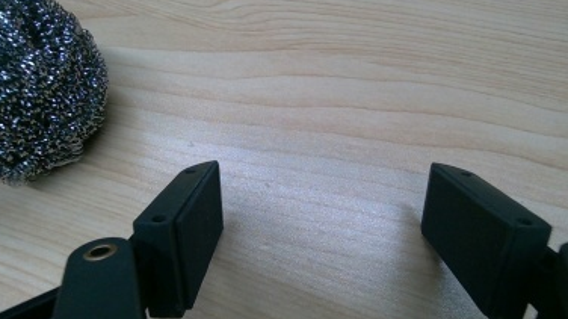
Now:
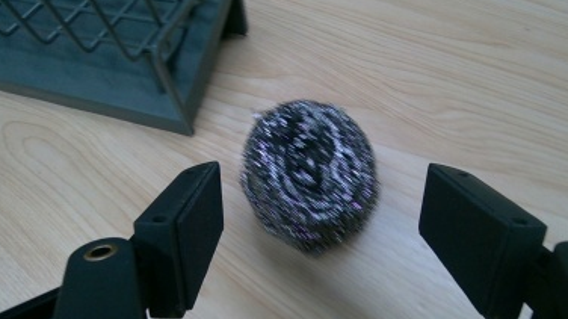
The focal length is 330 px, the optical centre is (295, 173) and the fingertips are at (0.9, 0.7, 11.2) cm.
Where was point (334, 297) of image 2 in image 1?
[65, 230]
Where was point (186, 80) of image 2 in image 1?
out of view
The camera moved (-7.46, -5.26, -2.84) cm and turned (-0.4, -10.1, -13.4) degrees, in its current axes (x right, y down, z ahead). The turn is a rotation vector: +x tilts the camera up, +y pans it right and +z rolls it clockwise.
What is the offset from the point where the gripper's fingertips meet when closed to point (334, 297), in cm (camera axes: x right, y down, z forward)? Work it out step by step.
Same point in image 1: (65, 230)
Lens distortion: small
With the camera's turn undone = (65, 230) rotated by (0.4, 10.1, 13.4) degrees = (137, 179)
Parallax in x = 137 − 334 = -197 px
Pixels from centre = 137 − 295 = -158 px
Depth = (focal length × move right − pixels from centre × move ahead) / parallax = (330 × (-7.46) − (-158) × (-2.84)) / (-197) = (-2461.8 − 448.72) / (-197) = -2910.52 / (-197) = 14.8 cm
Right of the camera = (x − centre x) × depth / focal length = (334 − 295) × 14.8 / 330 = 1.7 cm
Down from the camera = (y − centre y) × depth / focal length = (297 − 173) × 14.8 / 330 = 5.6 cm
From the fingertips = (right, down, depth) − fingertips = (1.7, 5.6, 14.8) − (0.9, 0.7, 11.2) = (0.8, 4.9, 3.6) cm
Would the fingertips close on that exact spot? no
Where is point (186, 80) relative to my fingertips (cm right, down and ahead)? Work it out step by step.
Same point in image 1: out of view, so can't triangulate
Estimated depth ≈ 18.3 cm
Right of the camera = (x − centre x) × depth / focal length = (186 − 295) × 18.3 / 330 = -6.0 cm
Down from the camera = (y − centre y) × depth / focal length = (80 − 173) × 18.3 / 330 = -5.2 cm
From the fingertips = (right, down, depth) − fingertips = (-6.0, -5.2, 18.3) − (0.9, 0.7, 11.2) = (-6.9, -5.9, 7.1) cm
Would the fingertips close on that exact spot? no
